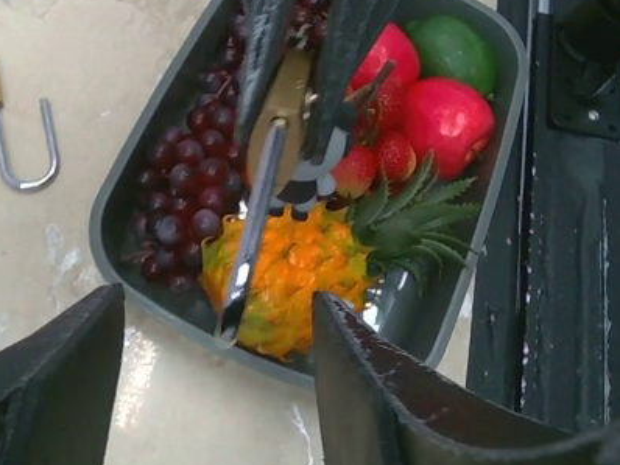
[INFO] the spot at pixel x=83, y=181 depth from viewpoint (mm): 467
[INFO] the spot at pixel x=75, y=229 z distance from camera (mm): 453
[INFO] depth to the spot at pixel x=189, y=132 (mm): 456
